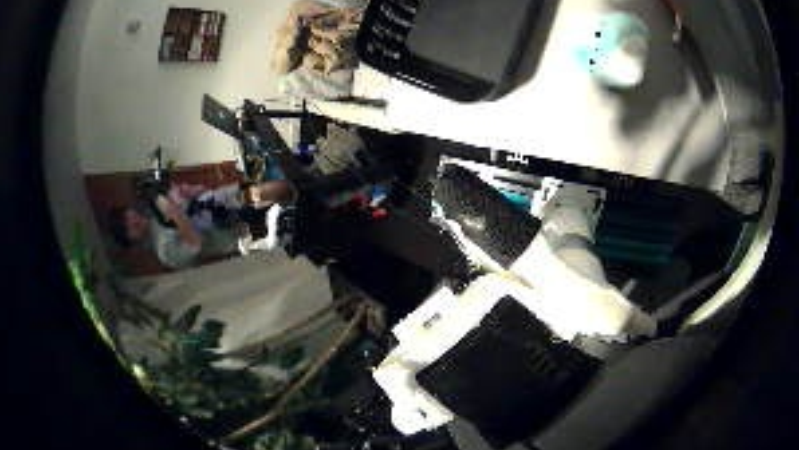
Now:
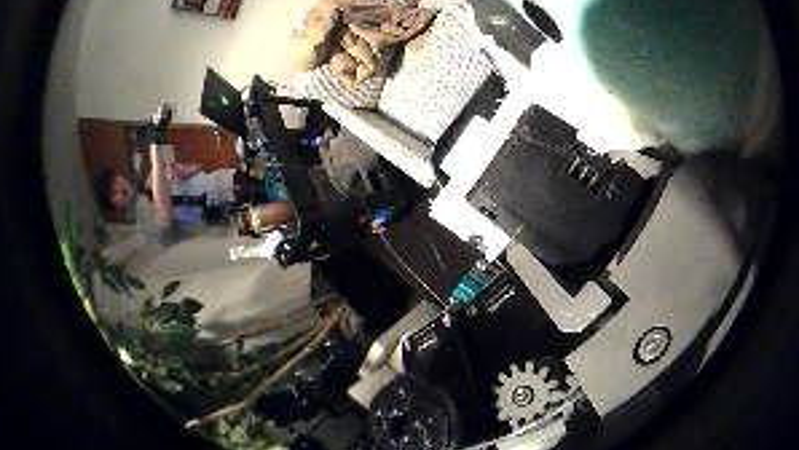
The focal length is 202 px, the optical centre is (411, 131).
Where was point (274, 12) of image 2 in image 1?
[251, 49]
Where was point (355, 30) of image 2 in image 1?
[317, 32]
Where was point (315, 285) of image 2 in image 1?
[335, 289]
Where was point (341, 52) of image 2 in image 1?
[310, 52]
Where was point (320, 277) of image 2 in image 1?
[339, 280]
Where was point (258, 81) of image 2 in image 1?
[248, 103]
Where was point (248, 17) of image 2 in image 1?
[228, 58]
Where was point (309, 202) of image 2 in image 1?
[304, 177]
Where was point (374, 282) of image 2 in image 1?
[391, 273]
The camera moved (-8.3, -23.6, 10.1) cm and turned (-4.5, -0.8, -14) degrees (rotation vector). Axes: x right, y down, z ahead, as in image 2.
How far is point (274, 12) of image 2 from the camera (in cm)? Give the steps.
Same point in image 1: (251, 49)
Lens distortion: too large to triangulate
Estimated depth ~ 163.6 cm
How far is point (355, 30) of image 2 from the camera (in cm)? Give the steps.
Same point in image 1: (317, 32)
Lens distortion: too large to triangulate
Estimated depth ~ 70.4 cm
